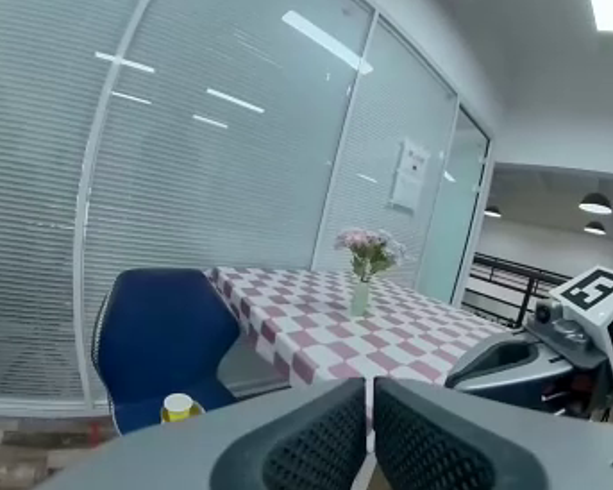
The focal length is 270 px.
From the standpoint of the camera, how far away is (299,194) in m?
1.43

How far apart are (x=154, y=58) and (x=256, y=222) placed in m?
0.85

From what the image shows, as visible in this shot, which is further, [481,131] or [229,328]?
[481,131]

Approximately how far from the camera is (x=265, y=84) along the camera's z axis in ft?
3.96

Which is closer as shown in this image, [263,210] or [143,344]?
[143,344]

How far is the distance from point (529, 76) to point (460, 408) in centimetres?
391.7

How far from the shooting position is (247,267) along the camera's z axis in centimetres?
134.3

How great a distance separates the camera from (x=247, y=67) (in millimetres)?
1140

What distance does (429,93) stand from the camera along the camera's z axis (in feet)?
5.89

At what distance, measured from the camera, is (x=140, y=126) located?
995 mm

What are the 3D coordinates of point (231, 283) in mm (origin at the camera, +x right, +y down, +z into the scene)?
(-295, 148, 1064)

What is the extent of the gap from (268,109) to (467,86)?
1969 millimetres

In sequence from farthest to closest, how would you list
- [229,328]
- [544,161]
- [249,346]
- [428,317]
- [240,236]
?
1. [544,161]
2. [249,346]
3. [240,236]
4. [428,317]
5. [229,328]

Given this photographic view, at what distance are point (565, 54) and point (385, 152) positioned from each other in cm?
274.5

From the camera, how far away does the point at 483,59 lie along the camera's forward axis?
2.06 metres

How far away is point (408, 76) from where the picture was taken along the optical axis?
1.64m

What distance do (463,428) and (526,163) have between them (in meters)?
3.32

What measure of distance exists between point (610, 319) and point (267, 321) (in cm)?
76.4

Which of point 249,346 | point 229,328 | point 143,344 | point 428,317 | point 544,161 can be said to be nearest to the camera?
point 143,344

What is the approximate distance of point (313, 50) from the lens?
1.27 m

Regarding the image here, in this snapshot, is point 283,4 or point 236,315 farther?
point 283,4

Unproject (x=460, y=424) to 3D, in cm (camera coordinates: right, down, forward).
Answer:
(3.9, 4.9, 5.6)

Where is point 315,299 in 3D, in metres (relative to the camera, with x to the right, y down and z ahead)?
(0.032, 0.215, 1.058)
